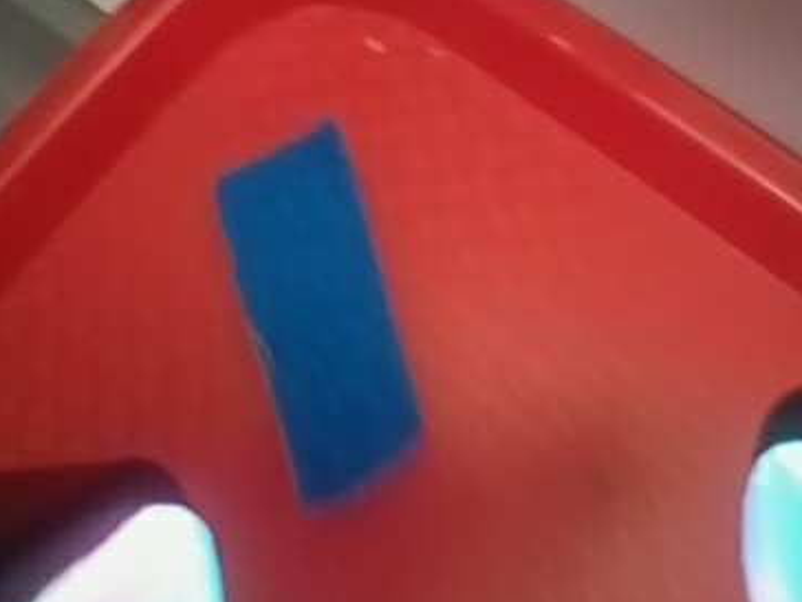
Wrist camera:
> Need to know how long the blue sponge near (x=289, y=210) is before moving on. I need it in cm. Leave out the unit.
7
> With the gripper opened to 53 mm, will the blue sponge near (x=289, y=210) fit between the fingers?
yes
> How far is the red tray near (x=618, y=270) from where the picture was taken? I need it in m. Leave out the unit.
0.16
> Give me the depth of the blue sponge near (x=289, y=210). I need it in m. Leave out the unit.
0.14
